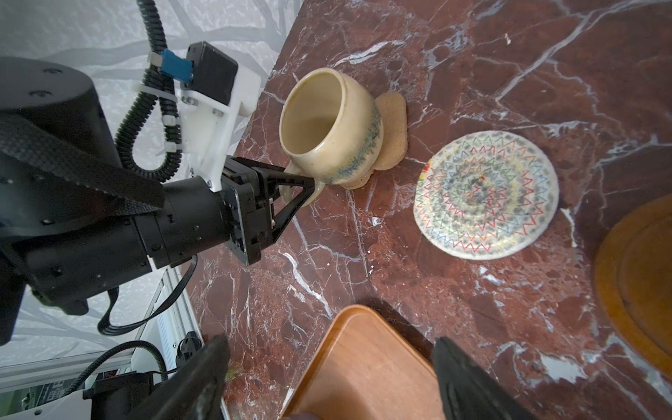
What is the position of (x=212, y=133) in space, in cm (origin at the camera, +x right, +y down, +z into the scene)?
(-8.8, -5.6, 18.3)

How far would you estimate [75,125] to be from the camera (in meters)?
0.10

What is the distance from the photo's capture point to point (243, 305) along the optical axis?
0.38 m

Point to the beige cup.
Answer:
(334,123)

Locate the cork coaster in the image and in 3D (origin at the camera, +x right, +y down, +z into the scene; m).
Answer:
(394, 120), at (0.077, -0.097, 0.270)

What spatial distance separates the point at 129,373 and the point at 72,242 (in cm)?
30.5

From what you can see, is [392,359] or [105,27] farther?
[105,27]

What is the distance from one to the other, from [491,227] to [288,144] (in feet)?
0.65

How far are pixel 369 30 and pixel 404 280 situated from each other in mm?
320

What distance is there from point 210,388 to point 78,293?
121 mm

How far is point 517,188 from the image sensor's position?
0.19 m

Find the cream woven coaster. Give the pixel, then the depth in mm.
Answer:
[485, 196], 200 mm

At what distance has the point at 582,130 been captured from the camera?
0.18 metres

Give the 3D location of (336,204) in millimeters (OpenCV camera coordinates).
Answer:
(13, -8, 307)

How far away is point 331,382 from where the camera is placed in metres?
0.26

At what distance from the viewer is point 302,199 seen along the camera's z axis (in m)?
0.24

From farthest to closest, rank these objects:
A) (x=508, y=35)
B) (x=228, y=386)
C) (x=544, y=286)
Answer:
(x=228, y=386) > (x=508, y=35) > (x=544, y=286)

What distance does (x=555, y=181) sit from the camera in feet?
0.57

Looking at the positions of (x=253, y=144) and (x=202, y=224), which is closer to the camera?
(x=202, y=224)

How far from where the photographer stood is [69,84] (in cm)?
10.9
